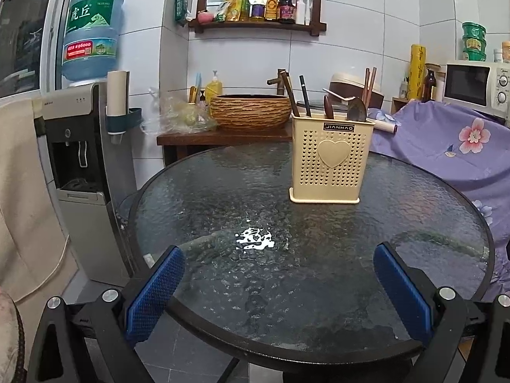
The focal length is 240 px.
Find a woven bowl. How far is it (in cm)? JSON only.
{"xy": [240, 112], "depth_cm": 92.1}
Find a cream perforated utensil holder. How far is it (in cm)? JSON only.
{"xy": [330, 150], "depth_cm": 39.3}
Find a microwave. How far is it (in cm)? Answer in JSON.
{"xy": [471, 77], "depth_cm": 76.8}
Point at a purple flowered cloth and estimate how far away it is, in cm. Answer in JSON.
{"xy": [439, 131], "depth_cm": 90.2}
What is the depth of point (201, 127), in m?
0.960
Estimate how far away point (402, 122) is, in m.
1.009
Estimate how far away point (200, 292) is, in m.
0.229
